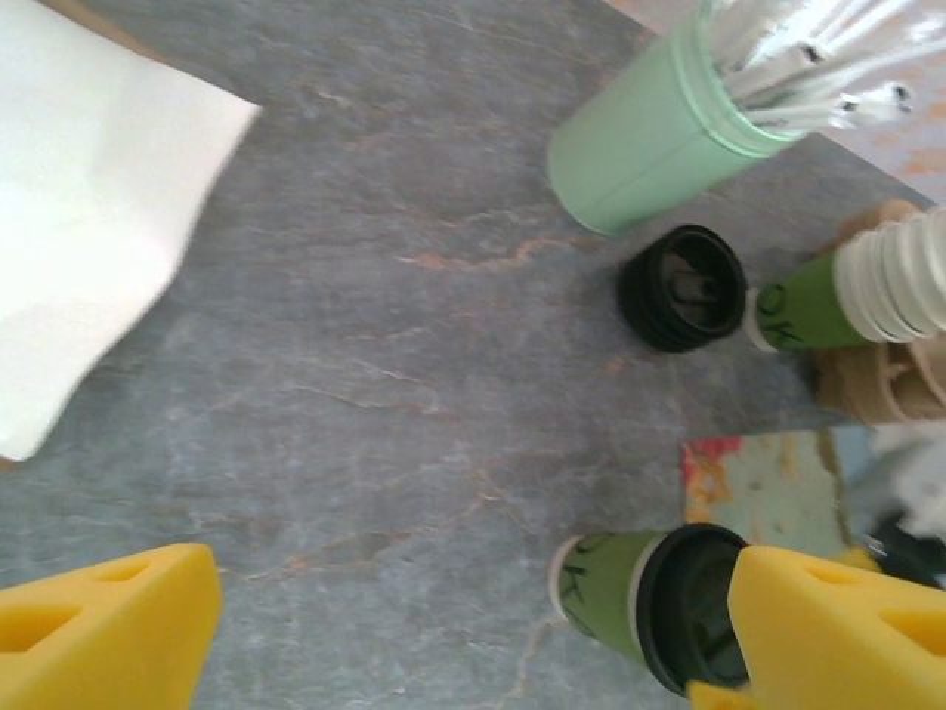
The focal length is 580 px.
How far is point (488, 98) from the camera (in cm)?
45.3
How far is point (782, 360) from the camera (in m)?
0.54
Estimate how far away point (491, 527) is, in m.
0.38
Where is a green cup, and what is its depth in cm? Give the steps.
Pixel: (645, 592)
Opposite edges: (647, 532), (648, 666)
Apparent size = sqrt((648 - 647)^2 + (666 - 532)^2) = 134 px
Actual size ≈ 6.8 cm
Depth = focal length * actual size / apparent size = 580 * 6.8 / 134 = 29.4 cm
